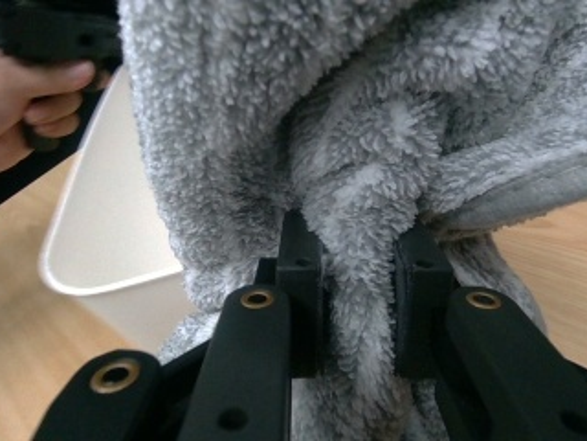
What's the depth to the grey fleece cloth seen at (378, 138) (centimeters)? Answer in a sentence.
In camera coordinates, the grey fleece cloth seen at (378, 138) has a depth of 8.0 centimetres.
Can you tell if the surface at (415, 158) is more than 20 centimetres away from the camera?
No.
Could you estimate how far the surface at (571, 357) is from the camera (centimeters)? Answer in a sentence.
From the lens, the surface at (571, 357) is about 21.6 centimetres away.
What distance separates the surface at (415, 158) from the grey fleece cloth seen at (378, 138) (centimeters)? Answer in a sentence.
The 3D distance between the surface at (415, 158) and the grey fleece cloth seen at (378, 138) comes to 0.9 centimetres.
Can you tell me whether the surface at (420, 410) or the surface at (224, 333) is closer to the camera? Answer in a sentence.
For the surface at (420, 410) versus the surface at (224, 333), closer to the camera is the surface at (224, 333).
Please compute the straight-line distance between the surface at (571, 357) and the surface at (347, 340). (Unit: centimeters) Reply in plain English.
Straight-line distance, the surface at (571, 357) to the surface at (347, 340): 20.4 centimetres.
Determine the distance from the surface at (586, 164) to the surface at (420, 410). (Unit: centimeters) Answer in a sentence.
Between the surface at (586, 164) and the surface at (420, 410), the distance is 6.1 centimetres.
